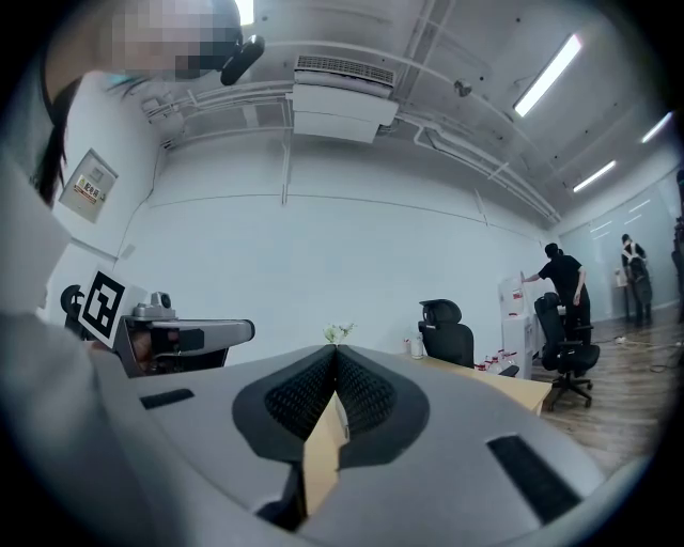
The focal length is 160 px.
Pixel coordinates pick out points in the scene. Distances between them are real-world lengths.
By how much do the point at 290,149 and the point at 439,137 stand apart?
165.5cm

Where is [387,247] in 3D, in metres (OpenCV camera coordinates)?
(0.418, -0.180, 1.374)

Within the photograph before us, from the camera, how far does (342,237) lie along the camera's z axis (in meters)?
1.331

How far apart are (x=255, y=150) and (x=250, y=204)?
790 millimetres

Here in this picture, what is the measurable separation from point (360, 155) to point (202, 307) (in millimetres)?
2203

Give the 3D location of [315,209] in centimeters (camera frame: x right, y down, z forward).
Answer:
(-21.1, -51.1, 136.7)

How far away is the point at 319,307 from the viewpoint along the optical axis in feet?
3.768

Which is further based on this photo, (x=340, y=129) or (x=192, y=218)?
(x=340, y=129)

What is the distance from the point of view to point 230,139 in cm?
145.7

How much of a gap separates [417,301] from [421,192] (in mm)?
1261

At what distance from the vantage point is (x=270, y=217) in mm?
1284

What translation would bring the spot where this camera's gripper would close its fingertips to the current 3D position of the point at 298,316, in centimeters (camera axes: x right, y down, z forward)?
(-28.7, 29.8, 100.1)

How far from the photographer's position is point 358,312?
118.2 centimetres

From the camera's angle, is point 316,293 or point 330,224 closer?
point 316,293

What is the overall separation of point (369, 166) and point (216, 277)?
187.9 centimetres

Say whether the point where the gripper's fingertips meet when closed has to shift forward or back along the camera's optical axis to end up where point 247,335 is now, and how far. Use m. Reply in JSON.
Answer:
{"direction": "forward", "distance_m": 0.041}

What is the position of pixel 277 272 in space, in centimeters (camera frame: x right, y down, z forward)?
(-47.1, 3.9, 116.9)

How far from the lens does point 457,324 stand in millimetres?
746

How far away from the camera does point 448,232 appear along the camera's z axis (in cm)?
156.4

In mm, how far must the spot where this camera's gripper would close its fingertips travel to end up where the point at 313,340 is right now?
1090

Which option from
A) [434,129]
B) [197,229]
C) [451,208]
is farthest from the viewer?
[451,208]

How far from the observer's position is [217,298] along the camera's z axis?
1.044 m

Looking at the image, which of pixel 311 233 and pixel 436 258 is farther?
pixel 436 258

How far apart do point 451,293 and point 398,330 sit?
68.6 centimetres

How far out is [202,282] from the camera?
1053 mm

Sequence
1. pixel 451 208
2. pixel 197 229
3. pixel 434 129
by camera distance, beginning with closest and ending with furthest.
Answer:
pixel 197 229 → pixel 434 129 → pixel 451 208

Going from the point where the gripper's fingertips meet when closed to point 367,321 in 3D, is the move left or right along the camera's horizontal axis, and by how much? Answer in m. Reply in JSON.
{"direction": "right", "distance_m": 0.214}
